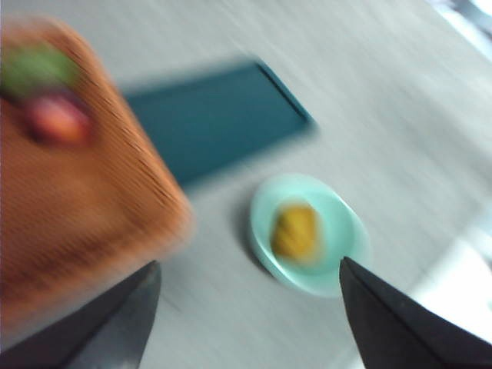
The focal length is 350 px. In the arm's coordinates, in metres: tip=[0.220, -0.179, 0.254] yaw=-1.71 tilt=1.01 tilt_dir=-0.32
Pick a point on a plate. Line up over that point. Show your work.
Plate: at (208, 124)
Where the gripper would land: below the picture
Offset right in the picture ~ 0.003 m
Offset up in the picture ~ 0.282 m
Picture right, in the arm's axes = (cos(yaw), sin(yaw)) = (cos(-1.71), sin(-1.71)) = (-0.139, -0.990)
Picture up, in the arm's axes = (-sin(yaw), cos(yaw)) = (0.990, -0.139)
Move = offset right * picture right + offset up * picture up = 0.003 * (-0.139, -0.990) + 0.282 * (0.990, -0.139) = (0.279, -0.042) m
Target = tip + move = (0.220, -0.179) + (0.279, -0.042) = (0.499, -0.221) m
Length of the move = sqrt(0.279**2 + (-0.042)**2) = 0.282 m
Lined up already (within 0.02 m)? 0.282 >= 0.02, so no
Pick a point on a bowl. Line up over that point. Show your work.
Bowl: at (332, 224)
Where the gripper would land: below the picture
Offset right in the picture ~ 0.155 m
Offset up in the picture ~ 0.151 m
Picture right, in the arm's axes = (cos(yaw), sin(yaw)) = (cos(-1.71), sin(-1.71)) = (-0.139, -0.990)
Picture up, in the arm's axes = (-sin(yaw), cos(yaw)) = (0.990, -0.139)
Move = offset right * picture right + offset up * picture up = 0.155 * (-0.139, -0.990) + 0.151 * (0.990, -0.139) = (0.128, -0.174) m
Target = tip + move = (0.220, -0.179) + (0.128, -0.174) = (0.348, -0.353) m
Length of the move = sqrt(0.128**2 + (-0.174)**2) = 0.216 m
Lined up already (within 0.02 m)? 0.216 >= 0.02, so no
